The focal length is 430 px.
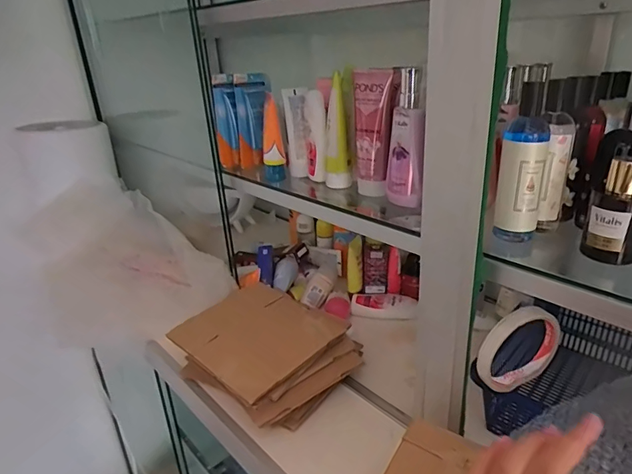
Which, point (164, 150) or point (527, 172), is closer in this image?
point (527, 172)

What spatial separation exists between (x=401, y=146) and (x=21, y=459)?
1411 millimetres

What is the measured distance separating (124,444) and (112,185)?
32.76 inches

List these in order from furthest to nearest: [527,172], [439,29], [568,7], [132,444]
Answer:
[132,444], [568,7], [527,172], [439,29]

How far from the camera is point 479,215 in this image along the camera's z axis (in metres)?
0.356

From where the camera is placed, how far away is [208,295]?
0.748m

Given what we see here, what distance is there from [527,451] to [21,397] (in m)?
1.317

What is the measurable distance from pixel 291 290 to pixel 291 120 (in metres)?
0.312

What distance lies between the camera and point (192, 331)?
0.628 metres

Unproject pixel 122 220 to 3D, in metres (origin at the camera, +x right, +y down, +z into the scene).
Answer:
(-0.434, -0.038, 1.010)

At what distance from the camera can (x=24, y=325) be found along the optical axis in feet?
3.557

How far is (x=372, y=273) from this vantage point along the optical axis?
774mm

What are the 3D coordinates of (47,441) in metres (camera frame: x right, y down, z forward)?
(-0.770, 0.589, 1.309)

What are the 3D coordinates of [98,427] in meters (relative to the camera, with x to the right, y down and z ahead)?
(-0.658, 0.579, 1.369)

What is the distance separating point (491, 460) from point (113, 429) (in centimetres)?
138.1

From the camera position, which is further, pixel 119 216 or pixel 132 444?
pixel 132 444

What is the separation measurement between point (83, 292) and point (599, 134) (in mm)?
1098

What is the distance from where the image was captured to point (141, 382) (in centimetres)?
134.3

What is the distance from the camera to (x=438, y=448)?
1.273 feet

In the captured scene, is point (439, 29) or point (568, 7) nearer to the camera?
point (439, 29)

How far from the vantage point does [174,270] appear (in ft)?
2.614

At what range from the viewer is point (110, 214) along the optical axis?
38.80 inches

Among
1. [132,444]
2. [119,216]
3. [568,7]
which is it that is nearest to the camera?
[568,7]
